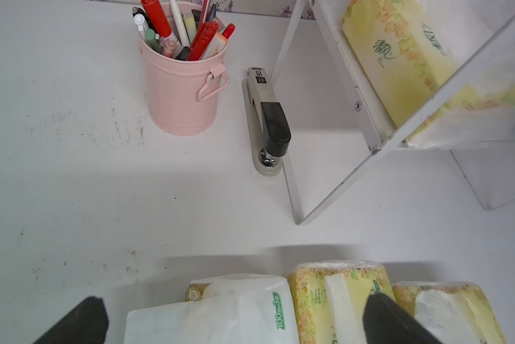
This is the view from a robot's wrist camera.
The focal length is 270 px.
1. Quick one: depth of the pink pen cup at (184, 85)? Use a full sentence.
Looking through the camera, the pink pen cup at (184, 85) is about 28.4 centimetres away.
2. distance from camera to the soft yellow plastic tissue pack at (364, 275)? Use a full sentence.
The camera is separated from the soft yellow plastic tissue pack at (364, 275) by 25.9 centimetres.
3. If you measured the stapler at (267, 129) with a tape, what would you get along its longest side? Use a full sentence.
The maximum extent of the stapler at (267, 129) is roughly 14.7 centimetres.
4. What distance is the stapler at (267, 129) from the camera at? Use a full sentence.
The stapler at (267, 129) has a depth from the camera of 31.2 centimetres.
